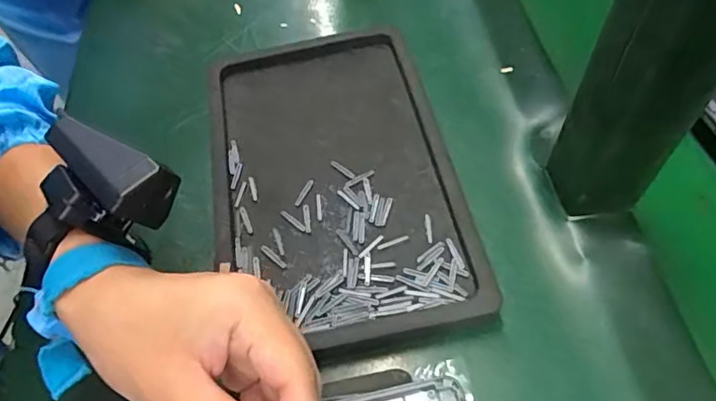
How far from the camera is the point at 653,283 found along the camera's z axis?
1.010ft

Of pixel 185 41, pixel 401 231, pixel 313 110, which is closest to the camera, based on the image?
pixel 401 231

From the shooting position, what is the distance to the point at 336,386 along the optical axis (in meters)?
0.25

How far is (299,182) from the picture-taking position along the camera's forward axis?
355 millimetres

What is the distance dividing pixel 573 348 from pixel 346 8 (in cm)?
34.3

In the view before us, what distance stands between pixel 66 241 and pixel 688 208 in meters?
0.36

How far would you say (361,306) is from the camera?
0.990ft

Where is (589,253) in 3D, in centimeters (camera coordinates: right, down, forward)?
(13.6, 3.1, 31.9)

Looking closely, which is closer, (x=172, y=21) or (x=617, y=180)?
(x=617, y=180)

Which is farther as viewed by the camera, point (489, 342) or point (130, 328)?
point (489, 342)

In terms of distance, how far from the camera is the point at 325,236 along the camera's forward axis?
0.33 meters

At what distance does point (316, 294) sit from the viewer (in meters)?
0.31

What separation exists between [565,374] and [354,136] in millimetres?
198

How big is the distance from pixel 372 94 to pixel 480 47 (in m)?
0.10

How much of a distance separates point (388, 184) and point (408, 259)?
0.06 m

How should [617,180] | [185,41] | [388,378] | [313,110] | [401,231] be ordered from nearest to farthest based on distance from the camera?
[388,378] → [617,180] → [401,231] → [313,110] → [185,41]

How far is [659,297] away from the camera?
0.30 meters

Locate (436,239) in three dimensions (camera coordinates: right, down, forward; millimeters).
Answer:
(47, 24, 323)

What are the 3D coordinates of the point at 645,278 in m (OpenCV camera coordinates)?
(0.164, 0.044, 0.309)

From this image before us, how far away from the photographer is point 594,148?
289mm

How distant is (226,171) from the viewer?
1.198ft

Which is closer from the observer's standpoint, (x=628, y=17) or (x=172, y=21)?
(x=628, y=17)
